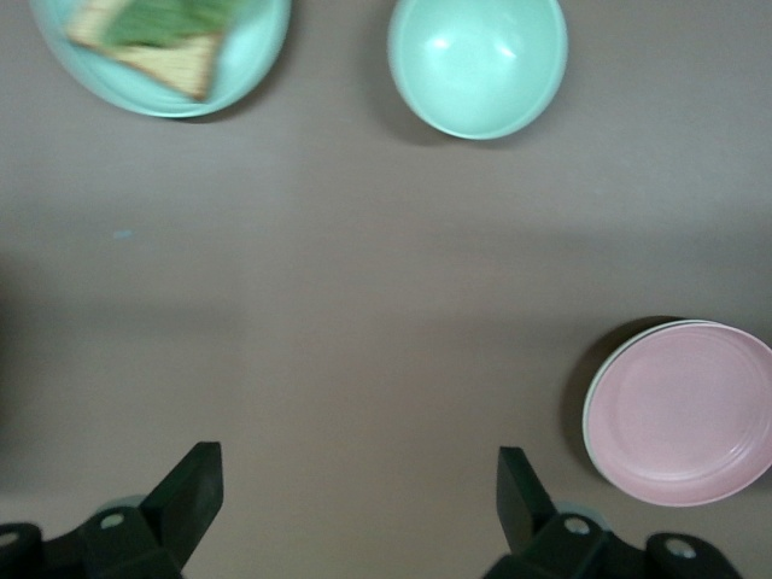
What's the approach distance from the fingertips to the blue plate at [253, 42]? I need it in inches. 10.1 inches
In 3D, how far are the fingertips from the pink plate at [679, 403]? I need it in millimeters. 445 millimeters
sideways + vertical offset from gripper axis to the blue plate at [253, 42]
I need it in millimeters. left 107 millimeters / up 257 millimeters
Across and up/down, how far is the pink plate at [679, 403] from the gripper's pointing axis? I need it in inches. right 12.2 inches / down 3.1 inches
